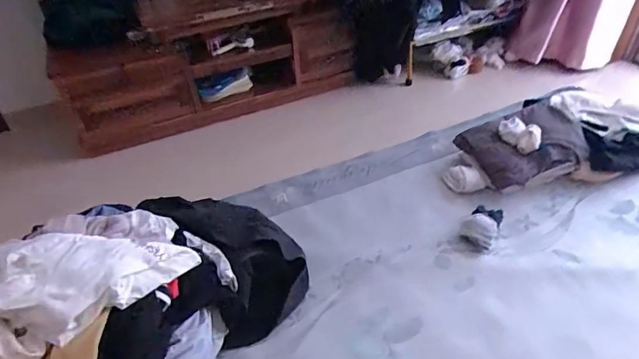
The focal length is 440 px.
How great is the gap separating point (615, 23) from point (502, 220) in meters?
1.970

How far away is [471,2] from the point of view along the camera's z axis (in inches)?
86.44

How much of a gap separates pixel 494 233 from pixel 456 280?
0.150m

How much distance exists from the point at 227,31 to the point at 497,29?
1444 mm

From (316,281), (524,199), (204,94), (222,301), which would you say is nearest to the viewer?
(222,301)

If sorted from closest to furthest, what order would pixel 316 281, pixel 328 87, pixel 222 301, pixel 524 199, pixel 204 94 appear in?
pixel 222 301 → pixel 316 281 → pixel 524 199 → pixel 204 94 → pixel 328 87

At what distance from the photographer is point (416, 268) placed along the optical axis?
97.2 centimetres

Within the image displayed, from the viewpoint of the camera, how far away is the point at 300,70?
2.219 meters

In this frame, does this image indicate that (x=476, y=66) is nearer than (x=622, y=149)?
No

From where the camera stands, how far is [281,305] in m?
0.868

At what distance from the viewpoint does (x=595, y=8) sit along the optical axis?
7.331 ft

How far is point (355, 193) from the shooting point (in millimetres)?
1149

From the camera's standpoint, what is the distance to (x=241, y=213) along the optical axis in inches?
40.30

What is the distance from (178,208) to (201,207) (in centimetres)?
5.2

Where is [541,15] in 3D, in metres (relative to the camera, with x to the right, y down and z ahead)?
(1.148, -0.848, 2.250)

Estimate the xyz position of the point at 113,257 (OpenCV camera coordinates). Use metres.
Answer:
(-0.332, 0.126, 0.700)

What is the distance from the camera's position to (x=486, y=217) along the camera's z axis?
1.006 metres

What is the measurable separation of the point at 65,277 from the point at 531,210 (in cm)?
99.3

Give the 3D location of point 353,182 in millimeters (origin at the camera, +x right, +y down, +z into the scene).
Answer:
(94, 9, 1187)

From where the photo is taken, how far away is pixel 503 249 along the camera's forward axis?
3.228 ft

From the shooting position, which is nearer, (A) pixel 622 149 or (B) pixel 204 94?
(A) pixel 622 149

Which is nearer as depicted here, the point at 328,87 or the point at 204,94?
the point at 204,94

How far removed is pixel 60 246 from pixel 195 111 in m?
1.406
